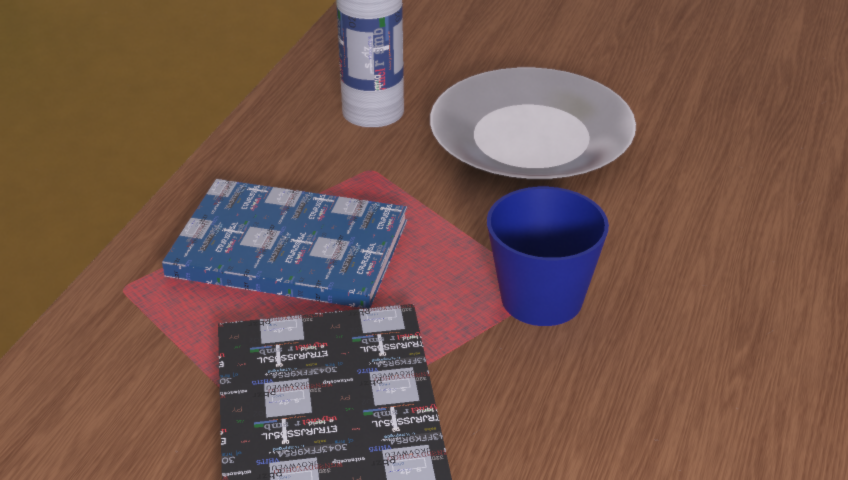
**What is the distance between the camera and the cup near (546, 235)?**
98cm.

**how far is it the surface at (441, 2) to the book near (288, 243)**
47cm.

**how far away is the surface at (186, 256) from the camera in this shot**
99cm.

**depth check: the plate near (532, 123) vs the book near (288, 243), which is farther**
The plate.

